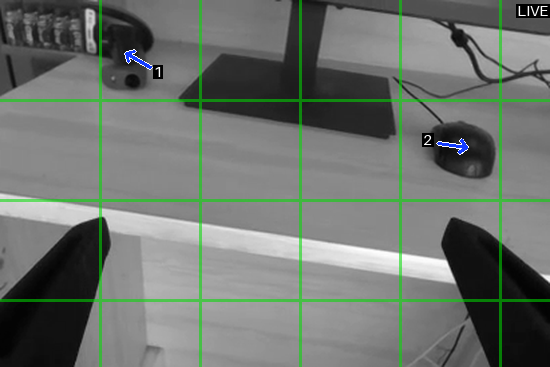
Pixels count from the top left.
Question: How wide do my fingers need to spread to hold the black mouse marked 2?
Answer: around 2.2 inches

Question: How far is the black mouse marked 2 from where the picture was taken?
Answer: around 14.6 inches

